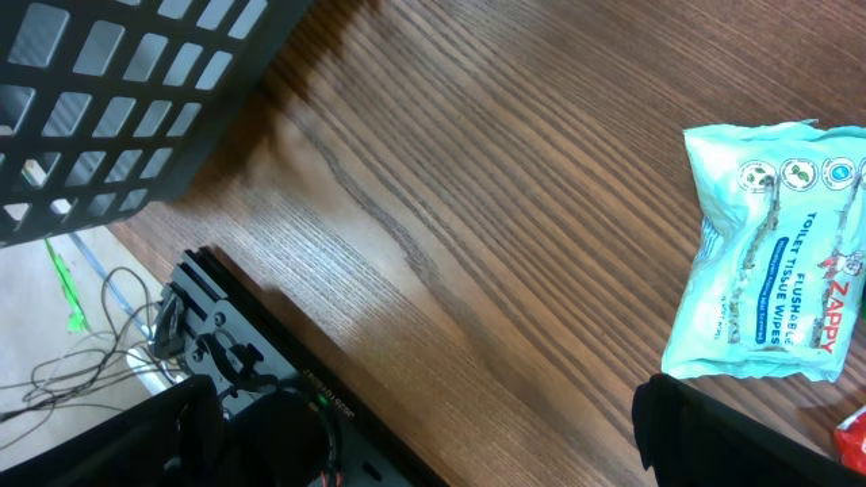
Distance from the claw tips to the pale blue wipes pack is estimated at 17 centimeters.
